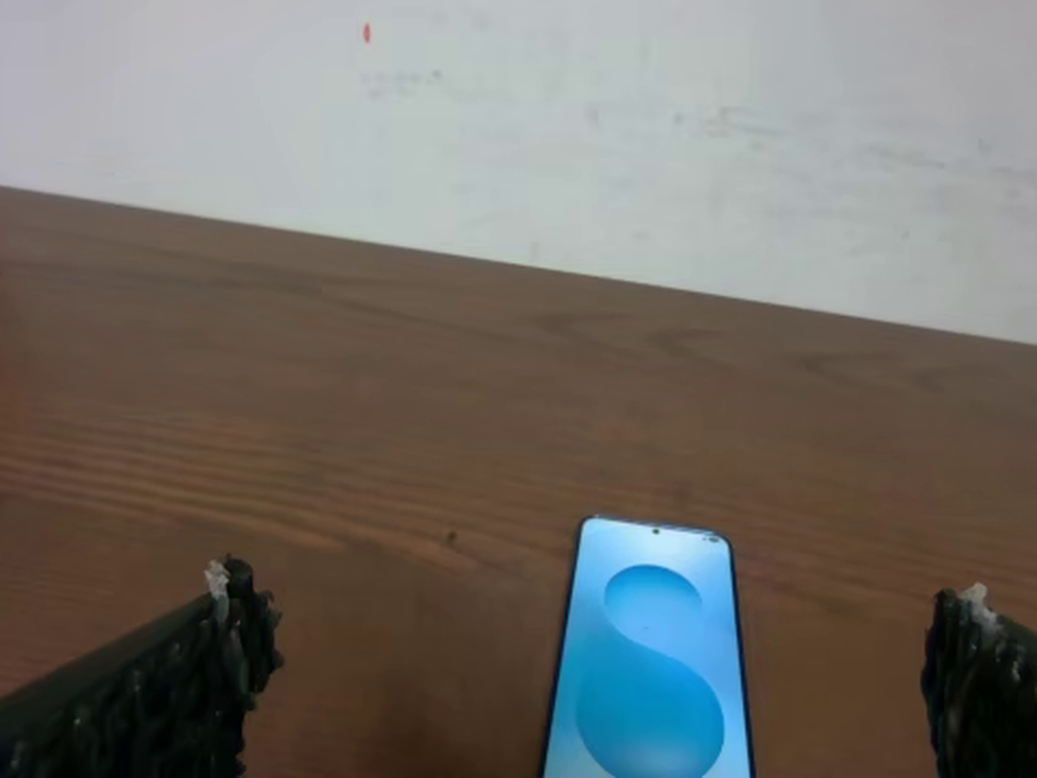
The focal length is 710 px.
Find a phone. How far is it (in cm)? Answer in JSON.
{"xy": [649, 699], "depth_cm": 26.4}
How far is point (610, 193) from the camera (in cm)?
57.4
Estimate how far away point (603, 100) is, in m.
0.538
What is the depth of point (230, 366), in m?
0.423
